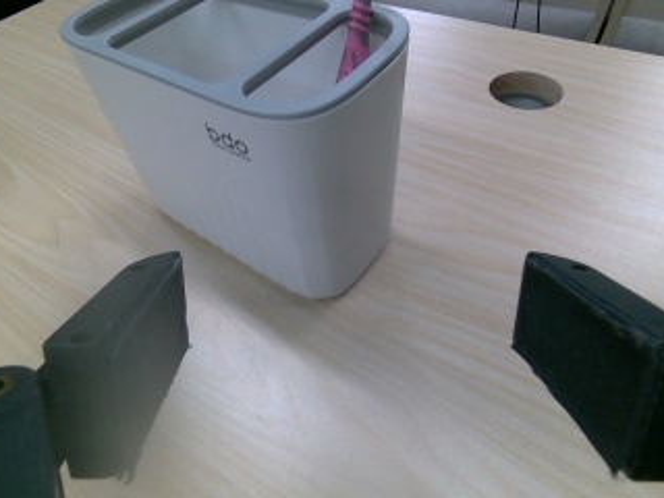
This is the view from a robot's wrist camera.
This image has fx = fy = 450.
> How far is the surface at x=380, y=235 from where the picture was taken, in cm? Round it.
Roughly 23 centimeters from the viewpoint.
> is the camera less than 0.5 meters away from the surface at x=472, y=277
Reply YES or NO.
YES.
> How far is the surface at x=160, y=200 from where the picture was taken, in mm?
It's about 255 millimeters away.
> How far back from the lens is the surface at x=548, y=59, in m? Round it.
Approximately 0.35 meters.
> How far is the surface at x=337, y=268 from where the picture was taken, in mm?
About 206 millimeters from the camera.
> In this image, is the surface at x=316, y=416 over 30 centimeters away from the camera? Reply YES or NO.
NO.
